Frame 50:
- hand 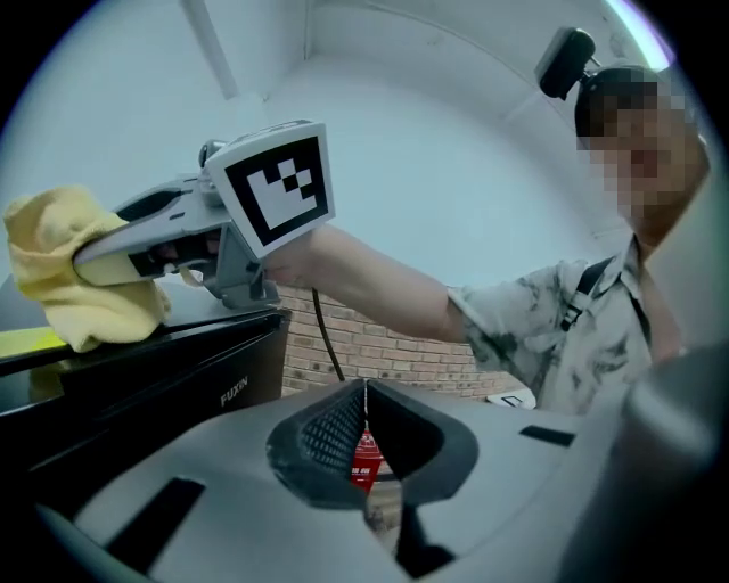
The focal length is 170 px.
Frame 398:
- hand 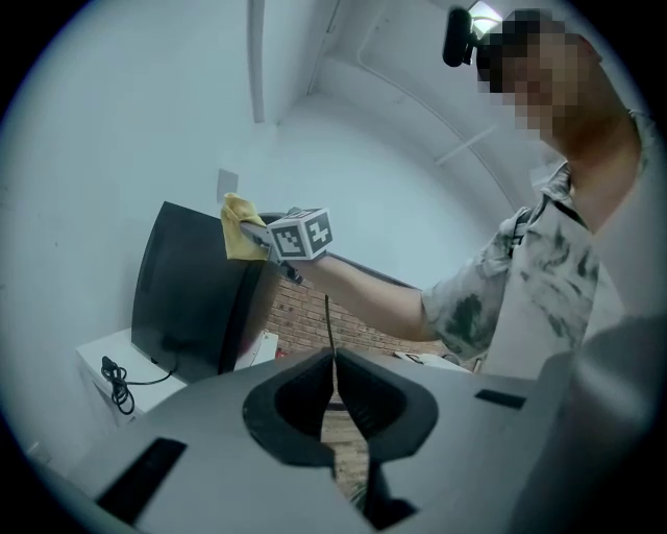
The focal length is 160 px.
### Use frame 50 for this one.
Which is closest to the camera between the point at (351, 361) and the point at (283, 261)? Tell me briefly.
The nearer one is the point at (283, 261).

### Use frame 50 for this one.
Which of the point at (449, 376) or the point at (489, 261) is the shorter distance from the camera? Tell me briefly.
Closer: the point at (489, 261)

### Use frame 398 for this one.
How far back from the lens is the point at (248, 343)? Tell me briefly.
I'd estimate 0.420 metres.

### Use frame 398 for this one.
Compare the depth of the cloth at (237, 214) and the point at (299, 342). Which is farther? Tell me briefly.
The point at (299, 342) is the farther one.

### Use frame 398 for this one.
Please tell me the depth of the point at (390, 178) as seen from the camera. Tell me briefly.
The depth is 1.363 metres.

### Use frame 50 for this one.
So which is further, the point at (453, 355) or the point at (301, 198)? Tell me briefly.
The farther one is the point at (453, 355).

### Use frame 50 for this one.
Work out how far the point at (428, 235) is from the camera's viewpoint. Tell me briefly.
0.750 metres or so.

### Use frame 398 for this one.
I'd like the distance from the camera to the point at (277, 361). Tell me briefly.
About 0.082 metres.

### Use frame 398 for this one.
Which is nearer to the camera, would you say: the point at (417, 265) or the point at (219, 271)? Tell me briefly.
The point at (219, 271) is closer to the camera.

